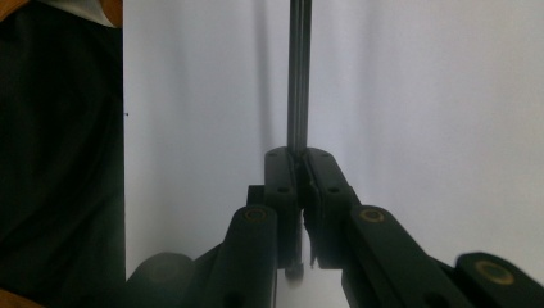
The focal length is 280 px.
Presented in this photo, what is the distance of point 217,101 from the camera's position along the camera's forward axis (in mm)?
168

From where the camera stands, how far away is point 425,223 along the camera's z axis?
16.1cm

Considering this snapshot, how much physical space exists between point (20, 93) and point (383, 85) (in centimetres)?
25.4

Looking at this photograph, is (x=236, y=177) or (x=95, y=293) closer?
(x=236, y=177)

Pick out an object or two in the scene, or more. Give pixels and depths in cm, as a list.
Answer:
- rod (298, 71): 8.1 cm

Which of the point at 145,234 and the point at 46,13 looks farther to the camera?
the point at 46,13

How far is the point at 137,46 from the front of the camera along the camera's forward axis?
17.1 centimetres

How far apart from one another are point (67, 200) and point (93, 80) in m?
0.10

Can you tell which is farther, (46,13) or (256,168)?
(46,13)

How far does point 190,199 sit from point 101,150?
0.360ft

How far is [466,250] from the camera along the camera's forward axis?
159 mm

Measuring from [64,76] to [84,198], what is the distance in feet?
0.33

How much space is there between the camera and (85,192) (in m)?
0.22

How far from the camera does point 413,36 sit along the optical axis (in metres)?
0.16

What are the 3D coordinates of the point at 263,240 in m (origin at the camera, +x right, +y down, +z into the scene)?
(-0.002, 0.019, 0.061)

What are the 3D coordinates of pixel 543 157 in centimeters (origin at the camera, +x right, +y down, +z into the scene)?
(15.3, 0.2, 15.6)

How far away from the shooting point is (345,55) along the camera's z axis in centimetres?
16.4

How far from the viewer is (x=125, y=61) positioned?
0.17 m
